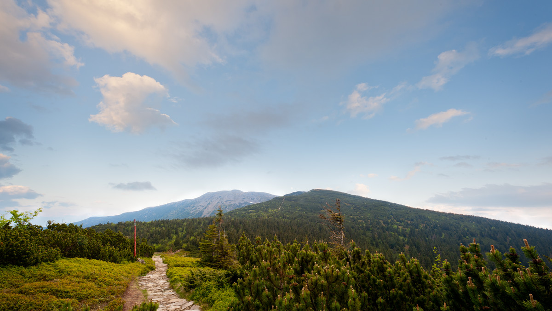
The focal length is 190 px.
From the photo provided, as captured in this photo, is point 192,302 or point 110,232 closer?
point 192,302

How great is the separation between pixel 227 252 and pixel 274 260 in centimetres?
1789

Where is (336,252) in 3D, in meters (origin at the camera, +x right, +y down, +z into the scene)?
(5.25, 8.34, 16.27)

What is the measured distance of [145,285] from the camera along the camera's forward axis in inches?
640

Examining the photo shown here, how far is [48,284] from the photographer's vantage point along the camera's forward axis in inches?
411

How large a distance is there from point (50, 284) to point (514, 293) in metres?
19.4

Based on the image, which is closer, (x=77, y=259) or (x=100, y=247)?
(x=77, y=259)

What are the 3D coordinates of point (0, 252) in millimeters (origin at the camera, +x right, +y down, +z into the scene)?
(-15804, 5585, 10844)

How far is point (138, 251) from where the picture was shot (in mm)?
29688

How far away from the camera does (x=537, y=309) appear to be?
359 cm

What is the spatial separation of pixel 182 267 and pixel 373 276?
22.5m

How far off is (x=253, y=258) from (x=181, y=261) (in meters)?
23.7

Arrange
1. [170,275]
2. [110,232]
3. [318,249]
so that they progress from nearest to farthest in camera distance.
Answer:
[318,249] → [170,275] → [110,232]

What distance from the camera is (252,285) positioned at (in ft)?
23.5

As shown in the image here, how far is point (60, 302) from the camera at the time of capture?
9.02 metres

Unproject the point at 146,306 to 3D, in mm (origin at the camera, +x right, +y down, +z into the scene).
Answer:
(-2895, 3368, 4223)

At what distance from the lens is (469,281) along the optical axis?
4.93 metres

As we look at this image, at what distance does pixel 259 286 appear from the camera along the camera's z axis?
7039 millimetres

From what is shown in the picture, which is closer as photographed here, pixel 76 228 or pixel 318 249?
pixel 318 249

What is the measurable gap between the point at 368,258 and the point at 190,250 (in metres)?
88.1

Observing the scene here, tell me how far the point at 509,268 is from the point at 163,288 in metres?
20.1

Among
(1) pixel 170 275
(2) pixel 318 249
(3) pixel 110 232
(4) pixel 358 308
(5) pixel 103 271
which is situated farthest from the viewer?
(3) pixel 110 232

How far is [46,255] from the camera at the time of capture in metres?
13.1
